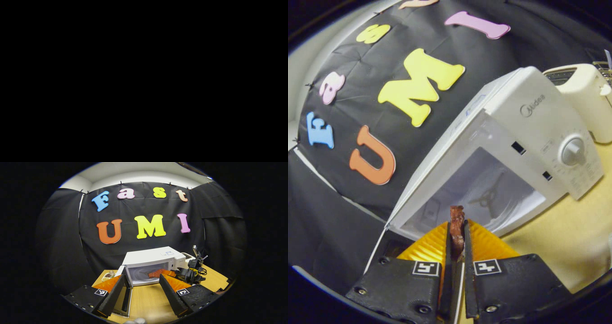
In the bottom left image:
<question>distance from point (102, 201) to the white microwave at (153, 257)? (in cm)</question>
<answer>They're about 91.4 cm apart.</answer>
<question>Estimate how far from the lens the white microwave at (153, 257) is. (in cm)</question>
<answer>Approximately 43.4 cm.</answer>
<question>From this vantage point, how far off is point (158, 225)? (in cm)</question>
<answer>That's 78.5 cm.</answer>
